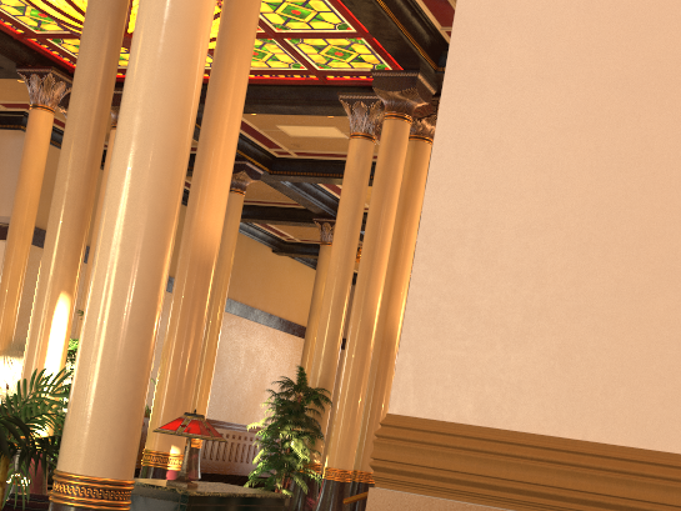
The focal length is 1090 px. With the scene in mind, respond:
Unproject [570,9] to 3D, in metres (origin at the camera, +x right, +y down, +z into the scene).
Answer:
(0.59, -0.64, 2.94)

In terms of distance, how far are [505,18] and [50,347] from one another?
7.17 meters

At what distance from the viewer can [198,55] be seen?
17.3 feet

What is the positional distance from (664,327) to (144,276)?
293 cm

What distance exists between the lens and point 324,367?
47.5 feet

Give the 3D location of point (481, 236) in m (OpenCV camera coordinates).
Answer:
(0.37, -0.05, 2.90)

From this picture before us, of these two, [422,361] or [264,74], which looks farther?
[264,74]

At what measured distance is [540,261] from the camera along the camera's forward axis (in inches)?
111

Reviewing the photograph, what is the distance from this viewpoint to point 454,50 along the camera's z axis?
3.06 meters

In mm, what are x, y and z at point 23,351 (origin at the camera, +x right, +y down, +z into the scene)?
(-4542, 1400, 15784)

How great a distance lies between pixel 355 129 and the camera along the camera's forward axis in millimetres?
15055

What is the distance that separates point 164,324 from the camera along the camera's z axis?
80.9 ft

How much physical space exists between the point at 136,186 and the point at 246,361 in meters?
23.3

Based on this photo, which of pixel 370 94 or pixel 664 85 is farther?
pixel 370 94

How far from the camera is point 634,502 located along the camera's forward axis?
8.40ft

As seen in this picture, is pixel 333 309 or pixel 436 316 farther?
pixel 333 309

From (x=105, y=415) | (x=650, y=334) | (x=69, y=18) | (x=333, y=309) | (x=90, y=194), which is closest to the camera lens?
(x=650, y=334)

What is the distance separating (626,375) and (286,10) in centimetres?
1130

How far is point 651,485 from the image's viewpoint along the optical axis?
8.36 ft

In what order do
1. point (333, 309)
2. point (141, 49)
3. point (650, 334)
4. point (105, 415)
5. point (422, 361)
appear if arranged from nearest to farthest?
point (650, 334), point (422, 361), point (105, 415), point (141, 49), point (333, 309)

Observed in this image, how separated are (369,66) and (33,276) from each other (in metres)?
8.93

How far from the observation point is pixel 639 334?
267 cm

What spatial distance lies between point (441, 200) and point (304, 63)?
12.3m
